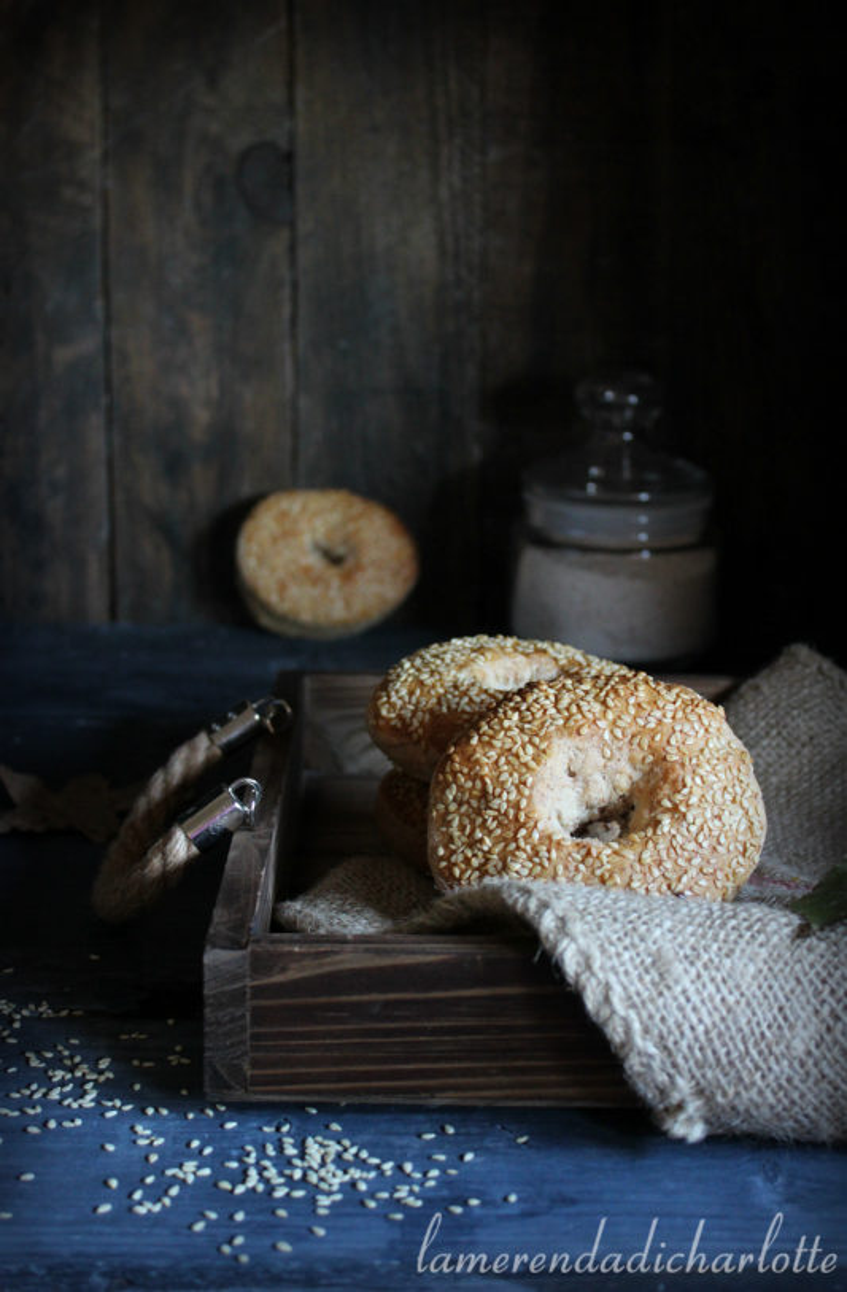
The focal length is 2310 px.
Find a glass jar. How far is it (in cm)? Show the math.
Position in the image: (617, 537)
Endpoints: (611, 375), (623, 661)
Apparent span = √((623 − 611)² + (661 − 375)²) = 286 px
True span ≈ 13.5 cm
Distance from the camera = focal length × true span / apparent span = 2310 × 13.5 / 286 = 109.0 cm
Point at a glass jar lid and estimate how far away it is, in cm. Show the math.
Position in the image: (617, 477)
Endpoints: (595, 377), (634, 549)
Apparent span = √((634 − 595)² + (549 − 377)²) = 176 px
True span ≈ 8.4 cm
Distance from the camera = focal length × true span / apparent span = 2310 × 8.4 / 176 = 110.2 cm
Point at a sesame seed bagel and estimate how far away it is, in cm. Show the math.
Position in the image: (598, 792)
Endpoints: (433, 792), (760, 795)
Apparent span = √((760 − 433)² + (795 − 792)²) = 327 px
True span ≈ 10.9 cm
Distance from the camera = focal length × true span / apparent span = 2310 × 10.9 / 327 = 77.0 cm
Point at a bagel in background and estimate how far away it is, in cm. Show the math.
Position in the image: (323, 563)
Endpoints: (235, 561), (418, 563)
Apparent span = √((418 − 235)² + (563 − 561)²) = 183 px
True span ≈ 9.3 cm
Distance from the camera = focal length × true span / apparent span = 2310 × 9.3 / 183 = 117.4 cm
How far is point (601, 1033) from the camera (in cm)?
71.8
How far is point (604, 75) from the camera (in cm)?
116.4
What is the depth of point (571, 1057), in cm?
72.2
